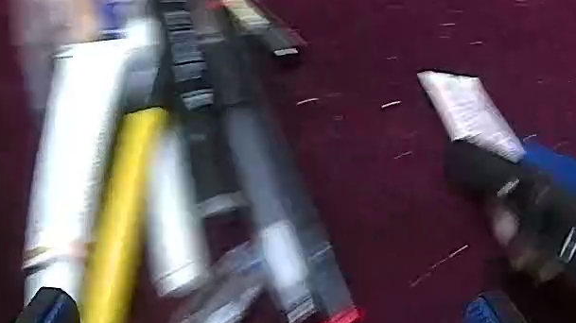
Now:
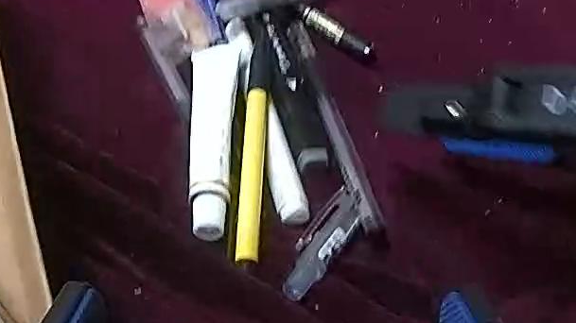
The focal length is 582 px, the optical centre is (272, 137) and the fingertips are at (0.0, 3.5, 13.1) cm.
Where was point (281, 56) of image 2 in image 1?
[186, 58]
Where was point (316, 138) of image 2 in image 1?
[217, 180]
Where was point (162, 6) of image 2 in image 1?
out of view
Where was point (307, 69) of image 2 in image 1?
[221, 74]
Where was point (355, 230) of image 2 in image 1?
[252, 306]
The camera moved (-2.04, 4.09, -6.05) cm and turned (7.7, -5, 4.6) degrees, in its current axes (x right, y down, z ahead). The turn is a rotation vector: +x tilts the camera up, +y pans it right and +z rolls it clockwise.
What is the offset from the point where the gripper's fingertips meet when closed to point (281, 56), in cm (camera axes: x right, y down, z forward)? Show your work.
Same point in image 1: (186, 58)
Lens distortion: small
Corrected for the turn = (186, 58) rotated by (-7.7, 5, -4.6) degrees = (235, 142)
Parallax in y = 142 - 56 = 86 px
Pixels from centre = 142 - 137 = 5 px
Depth = (focal length · move down - pixels from centre · move ahead) / parallax = (582 · 4.09 - 5 · (-6.05)) / 86 = (2380.38 - (-30.25)) / 86 = 2410.63 / 86 = 28.0 cm
Right of the camera = (x - centre x) · depth / focal length = (281 - 272) · 28.0 / 582 = 0.4 cm
Down from the camera = (y - centre y) · depth / focal length = (56 - 137) · 28.0 / 582 = -3.9 cm
Offset = (right, down, depth) - fingertips = (0.4, -3.9, 28.0) - (0.0, 3.5, 13.1) = (0.4, -7.4, 14.9) cm
Between the fingers? no
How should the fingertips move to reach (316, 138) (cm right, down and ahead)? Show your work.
Same point in image 1: (217, 180)
Lens distortion: small
Corrected for the turn = (217, 180) rotated by (-7.7, 5, -4.6) degrees = (274, 262)
Parallax in y = 262 - 138 = 124 px
Pixels from centre = 262 - 137 = 125 px
Depth = (focal length · move down - pixels from centre · move ahead) / parallax = (582 · 4.09 - 125 · (-6.05)) / 124 = (2380.38 - (-756.25)) / 124 = 3136.63 / 124 = 25.3 cm
Right of the camera = (x - centre x) · depth / focal length = (316 - 272) · 25.3 / 582 = 1.9 cm
Down from the camera = (y - centre y) · depth / focal length = (138 - 137) · 25.3 / 582 = 0.0 cm
Offset = (right, down, depth) - fingertips = (1.9, 0.0, 25.3) - (0.0, 3.5, 13.1) = (1.9, -3.5, 12.2) cm
Between the fingers? no
